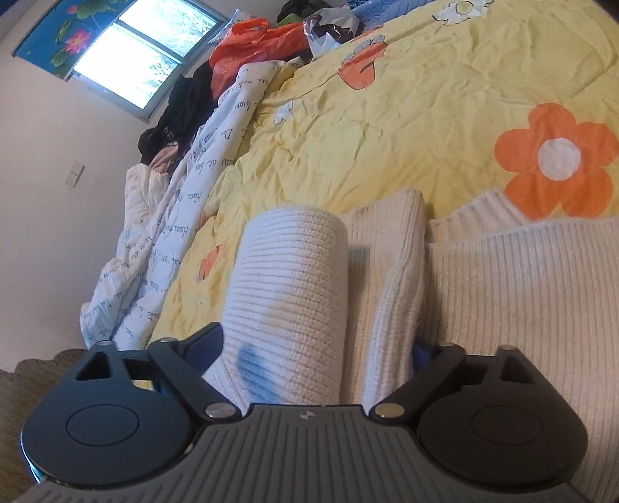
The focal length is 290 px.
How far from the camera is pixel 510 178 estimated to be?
0.483 ft

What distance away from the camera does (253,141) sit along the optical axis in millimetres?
512

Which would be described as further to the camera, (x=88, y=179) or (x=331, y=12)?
(x=88, y=179)

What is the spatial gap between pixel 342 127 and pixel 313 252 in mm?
240

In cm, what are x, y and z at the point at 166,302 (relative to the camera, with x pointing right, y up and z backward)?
(-26.8, -8.6, -50.6)

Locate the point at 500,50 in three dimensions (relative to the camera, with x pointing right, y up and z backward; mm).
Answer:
(188, 200, -173)

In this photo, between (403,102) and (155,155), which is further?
(155,155)

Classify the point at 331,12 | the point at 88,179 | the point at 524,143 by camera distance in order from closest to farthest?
the point at 524,143 → the point at 331,12 → the point at 88,179

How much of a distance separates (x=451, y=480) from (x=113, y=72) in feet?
8.140

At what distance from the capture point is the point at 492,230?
12.0cm

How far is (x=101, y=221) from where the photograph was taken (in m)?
1.662

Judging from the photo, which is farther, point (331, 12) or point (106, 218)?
point (106, 218)

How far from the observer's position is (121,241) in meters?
0.688

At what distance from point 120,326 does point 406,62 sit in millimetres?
784

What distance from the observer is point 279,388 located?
109 mm

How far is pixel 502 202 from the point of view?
0.127 m

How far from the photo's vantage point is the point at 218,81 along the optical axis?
80.4 cm

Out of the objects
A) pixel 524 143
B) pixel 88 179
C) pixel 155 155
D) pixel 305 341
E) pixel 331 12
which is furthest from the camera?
pixel 88 179

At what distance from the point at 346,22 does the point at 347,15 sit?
3.5cm

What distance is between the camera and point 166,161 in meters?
0.864

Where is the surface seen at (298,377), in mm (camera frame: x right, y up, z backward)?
(-3, -47, -107)

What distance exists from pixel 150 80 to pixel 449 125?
2283 millimetres

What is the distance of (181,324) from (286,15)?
8.259ft
